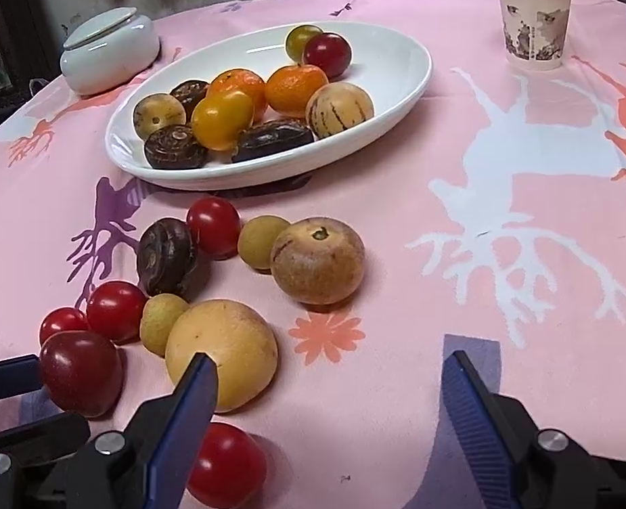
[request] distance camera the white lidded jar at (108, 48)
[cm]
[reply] 41.4 cm
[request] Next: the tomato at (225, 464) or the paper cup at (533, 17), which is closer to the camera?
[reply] the tomato
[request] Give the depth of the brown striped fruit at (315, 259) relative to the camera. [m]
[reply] 0.169 m
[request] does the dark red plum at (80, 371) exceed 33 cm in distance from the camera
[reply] no
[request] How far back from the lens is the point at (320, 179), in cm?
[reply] 24.6 cm
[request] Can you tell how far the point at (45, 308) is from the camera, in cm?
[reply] 22.0 cm
